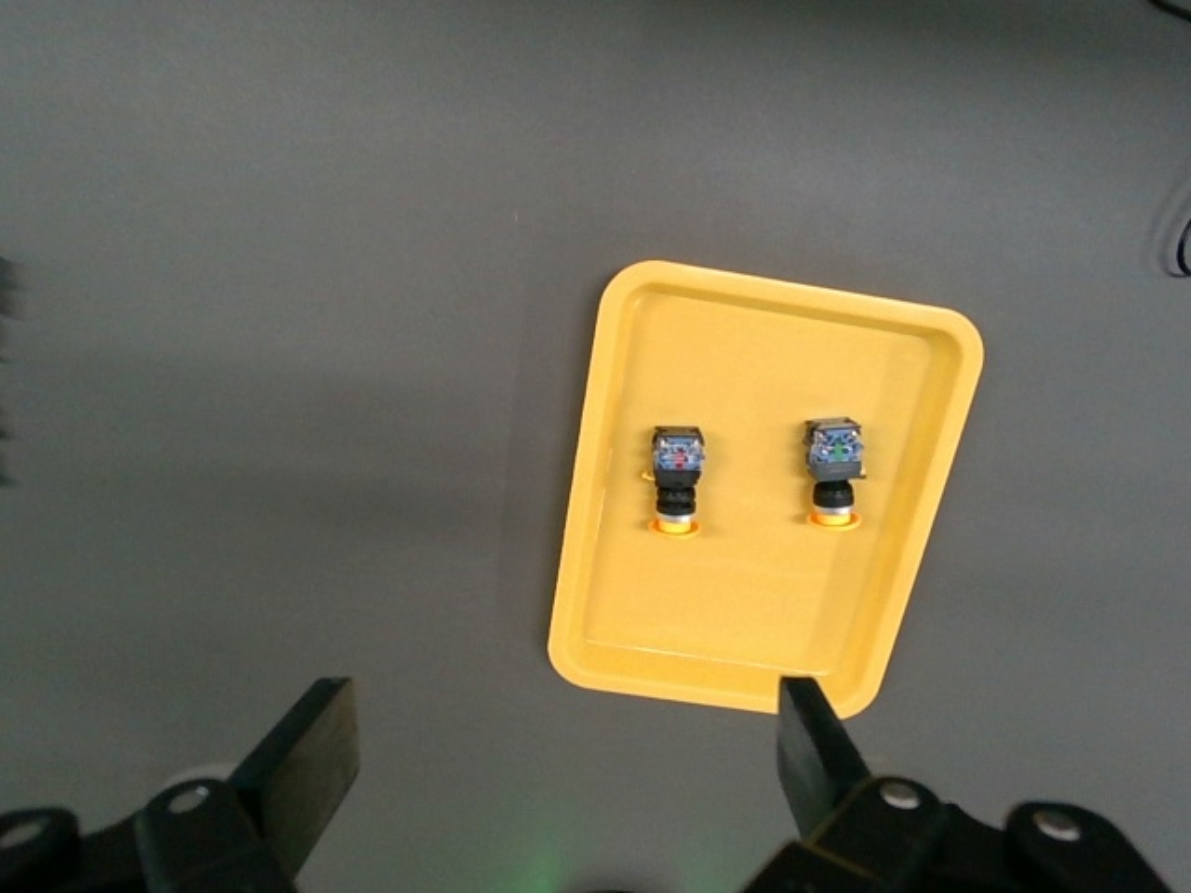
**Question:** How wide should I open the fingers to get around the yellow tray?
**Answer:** approx. 10.4 inches

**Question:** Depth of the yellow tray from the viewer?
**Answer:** approx. 22.8 inches

